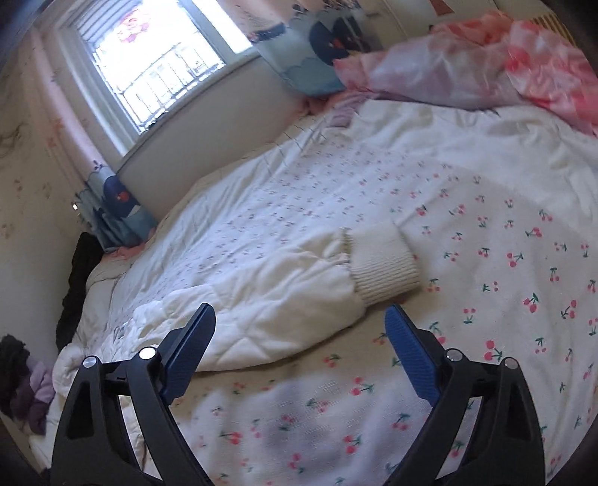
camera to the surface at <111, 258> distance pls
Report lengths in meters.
About 0.878 meters from the camera.
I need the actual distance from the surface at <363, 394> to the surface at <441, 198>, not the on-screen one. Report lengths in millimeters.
About 180 millimeters apart.
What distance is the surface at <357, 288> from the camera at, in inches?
Approximately 6.9 inches.
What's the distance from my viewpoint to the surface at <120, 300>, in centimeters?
It's 66.1 centimeters away.
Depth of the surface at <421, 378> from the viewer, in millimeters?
Its depth is about 64 millimeters.
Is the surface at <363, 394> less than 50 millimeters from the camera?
no
